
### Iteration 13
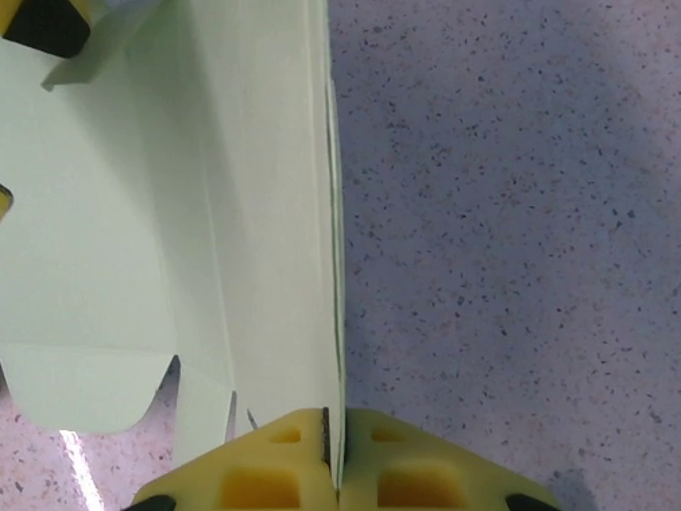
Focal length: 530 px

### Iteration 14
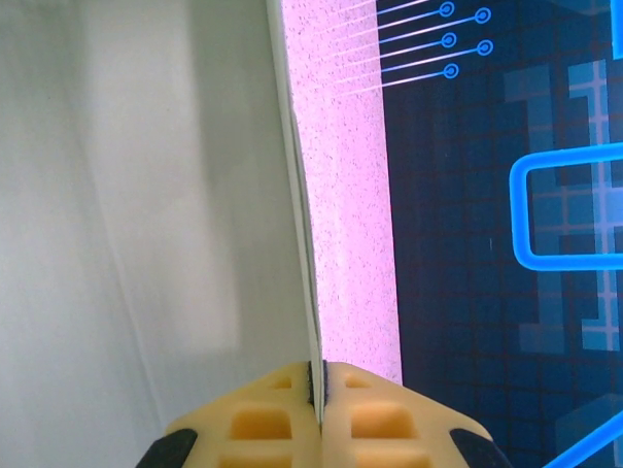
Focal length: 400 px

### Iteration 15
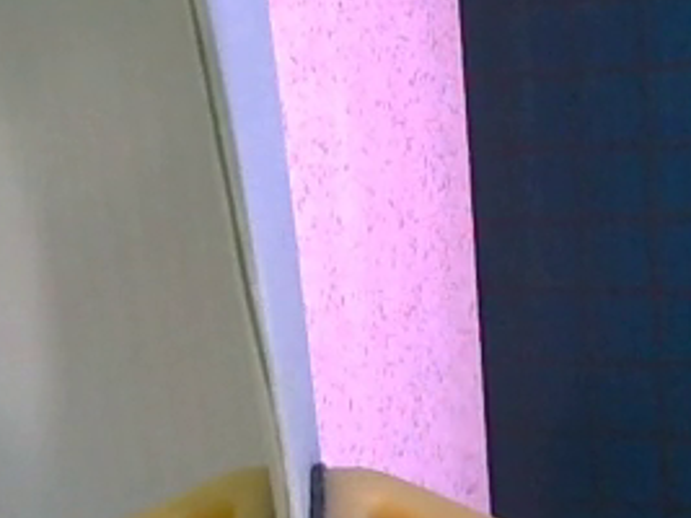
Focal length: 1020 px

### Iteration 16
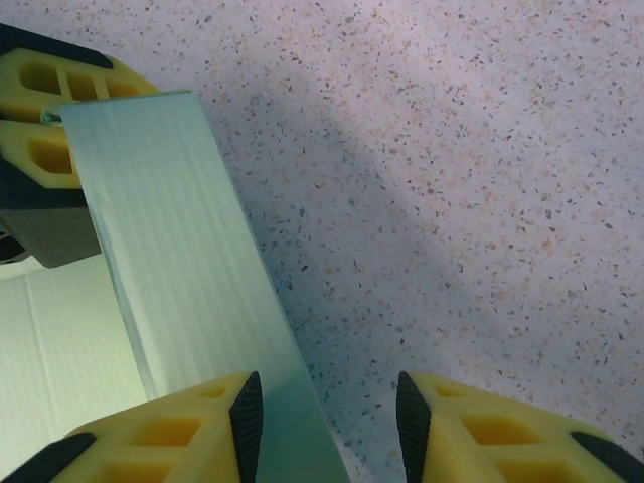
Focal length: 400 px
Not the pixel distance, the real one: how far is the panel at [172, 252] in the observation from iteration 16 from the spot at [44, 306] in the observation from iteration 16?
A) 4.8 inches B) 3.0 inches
A) 4.8 inches


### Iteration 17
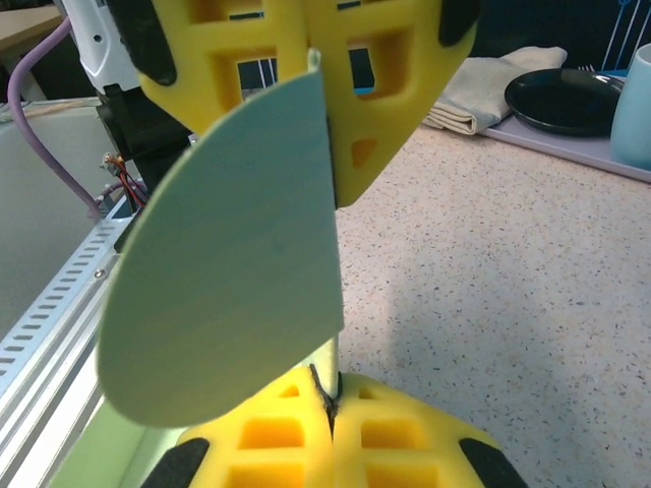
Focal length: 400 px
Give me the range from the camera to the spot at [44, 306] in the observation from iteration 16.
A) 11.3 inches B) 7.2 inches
B) 7.2 inches

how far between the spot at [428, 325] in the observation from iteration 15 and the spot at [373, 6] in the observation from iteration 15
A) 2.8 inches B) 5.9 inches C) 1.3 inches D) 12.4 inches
B) 5.9 inches

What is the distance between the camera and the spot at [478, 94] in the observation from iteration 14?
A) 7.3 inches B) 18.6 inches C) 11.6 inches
B) 18.6 inches

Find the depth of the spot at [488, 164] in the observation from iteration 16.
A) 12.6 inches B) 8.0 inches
B) 8.0 inches

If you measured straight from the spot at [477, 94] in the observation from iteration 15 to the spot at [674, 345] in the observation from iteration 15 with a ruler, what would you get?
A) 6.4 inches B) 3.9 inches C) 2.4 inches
A) 6.4 inches

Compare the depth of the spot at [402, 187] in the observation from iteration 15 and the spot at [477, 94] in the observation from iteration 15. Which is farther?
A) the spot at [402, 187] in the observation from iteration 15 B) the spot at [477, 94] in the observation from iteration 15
B) the spot at [477, 94] in the observation from iteration 15

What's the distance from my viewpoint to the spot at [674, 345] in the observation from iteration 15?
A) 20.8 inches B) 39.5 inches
A) 20.8 inches

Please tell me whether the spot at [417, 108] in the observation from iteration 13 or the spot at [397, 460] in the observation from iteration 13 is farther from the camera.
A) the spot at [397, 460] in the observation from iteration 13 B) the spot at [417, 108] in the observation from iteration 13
B) the spot at [417, 108] in the observation from iteration 13

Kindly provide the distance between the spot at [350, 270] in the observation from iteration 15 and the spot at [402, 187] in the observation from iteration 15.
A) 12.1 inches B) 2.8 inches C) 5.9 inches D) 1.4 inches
B) 2.8 inches

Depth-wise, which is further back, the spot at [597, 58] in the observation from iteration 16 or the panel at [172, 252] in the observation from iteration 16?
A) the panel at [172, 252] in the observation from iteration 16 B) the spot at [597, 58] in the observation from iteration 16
B) the spot at [597, 58] in the observation from iteration 16

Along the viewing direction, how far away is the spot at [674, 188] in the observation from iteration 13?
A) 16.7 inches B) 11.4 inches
B) 11.4 inches

